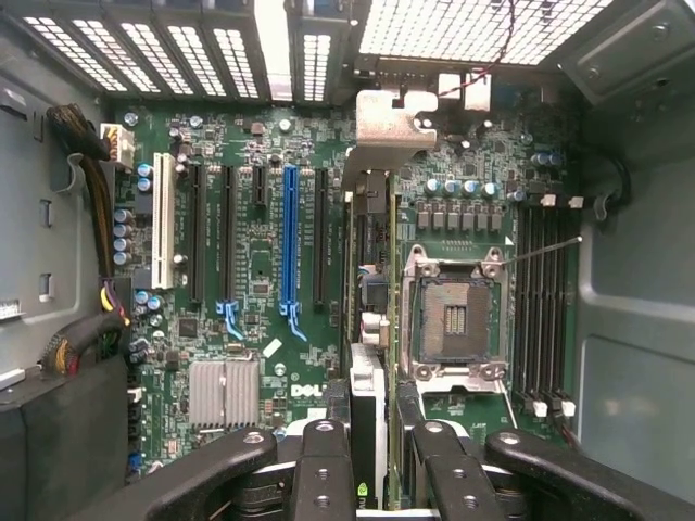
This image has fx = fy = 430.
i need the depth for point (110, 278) 26 cm
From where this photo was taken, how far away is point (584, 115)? 30 cm
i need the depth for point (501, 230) 30 cm
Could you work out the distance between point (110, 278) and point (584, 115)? 34 cm
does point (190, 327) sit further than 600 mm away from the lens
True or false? False
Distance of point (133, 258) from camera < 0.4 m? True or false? True
